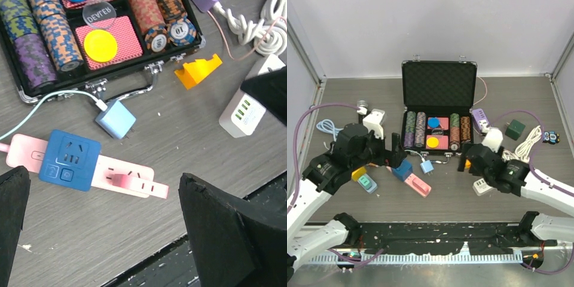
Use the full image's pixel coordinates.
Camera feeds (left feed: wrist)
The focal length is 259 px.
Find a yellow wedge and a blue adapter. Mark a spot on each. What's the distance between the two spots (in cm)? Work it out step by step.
Yellow wedge: pixel (197, 69), depth ≈ 40.9 cm
Blue adapter: pixel (69, 159), depth ≈ 28.9 cm
Difference in the image plane ≈ 22.9 cm
Depth difference = 40.9 - 28.9 = 12.0 cm
Total distance = sqrt(difference in the image plane^2 + depth difference^2) = sqrt(22.9^2 + 12.0^2) = 25.9 cm
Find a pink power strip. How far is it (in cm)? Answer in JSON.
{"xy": [129, 179], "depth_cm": 30.8}
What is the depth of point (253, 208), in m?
0.090
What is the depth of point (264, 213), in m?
0.084
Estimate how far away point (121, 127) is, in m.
0.370
